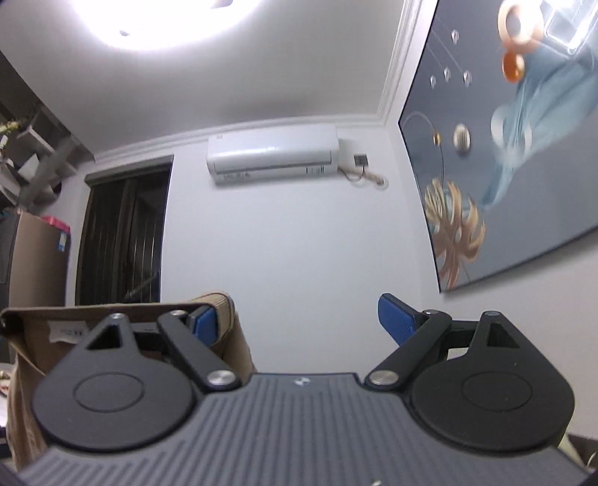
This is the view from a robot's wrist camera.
Operator: Assess if the air conditioner seen at <273, 157> is at a larger distance from the camera than the large painting seen at <505, 168>. True or false?
Robot: True.
Operator: What distance is the dark doorway seen at <123, 232> from the camera at in m?
Robot: 1.78 m.
Operator: Work out whether pixel <473, 24> or pixel <327, 131> is the more distant one.
Robot: Pixel <327, 131>.
Operator: What is the distance between the camera and pixel <190, 85> in m?
Robot: 1.41 m.
Operator: Is pixel <130, 84> farther from the camera than pixel <120, 288>? True or false?
Robot: False.
